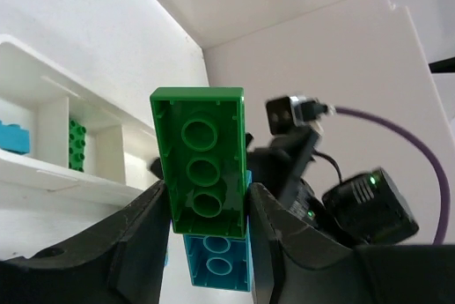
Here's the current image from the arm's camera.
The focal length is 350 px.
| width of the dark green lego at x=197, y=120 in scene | 3.2 cm |
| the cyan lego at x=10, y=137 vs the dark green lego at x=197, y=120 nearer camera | the dark green lego |
